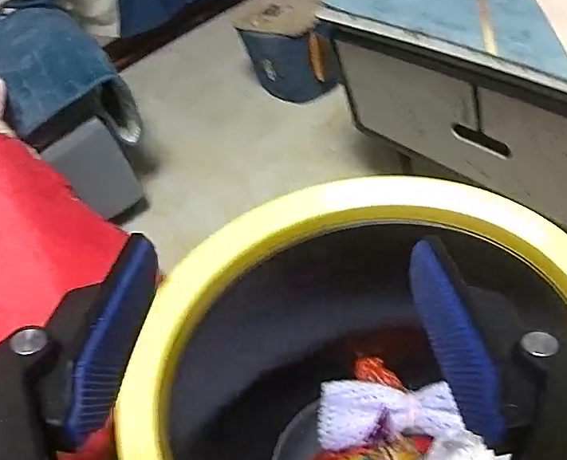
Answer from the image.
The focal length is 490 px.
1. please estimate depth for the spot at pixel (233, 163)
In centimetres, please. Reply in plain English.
The spot at pixel (233, 163) sits 126.7 cm from the camera.
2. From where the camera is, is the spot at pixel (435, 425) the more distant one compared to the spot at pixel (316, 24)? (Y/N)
N.
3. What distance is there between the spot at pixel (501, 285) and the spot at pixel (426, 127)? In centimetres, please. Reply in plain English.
The spot at pixel (501, 285) and the spot at pixel (426, 127) are 50.6 cm apart.
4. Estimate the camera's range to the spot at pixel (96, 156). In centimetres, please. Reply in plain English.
The camera sees the spot at pixel (96, 156) at a depth of 108.1 cm.
